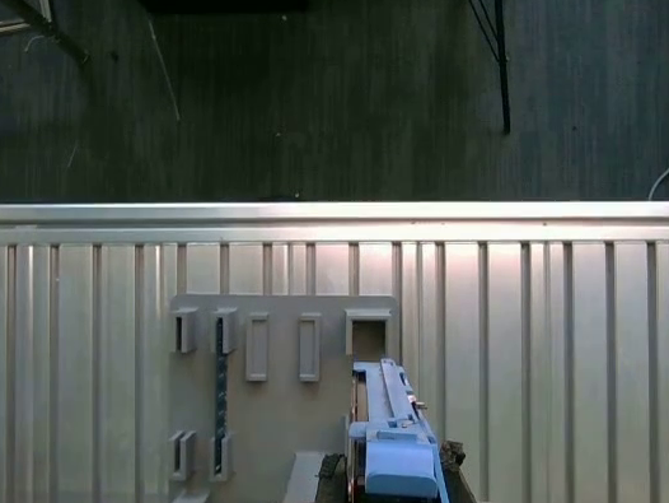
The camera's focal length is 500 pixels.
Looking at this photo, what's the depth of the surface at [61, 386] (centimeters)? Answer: 46.8 cm
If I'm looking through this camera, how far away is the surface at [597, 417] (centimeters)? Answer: 44.7 cm
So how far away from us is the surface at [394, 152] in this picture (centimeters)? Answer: 127.8 cm
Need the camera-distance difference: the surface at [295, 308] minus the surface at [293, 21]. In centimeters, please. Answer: -85.8 cm
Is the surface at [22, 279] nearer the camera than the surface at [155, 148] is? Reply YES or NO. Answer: YES
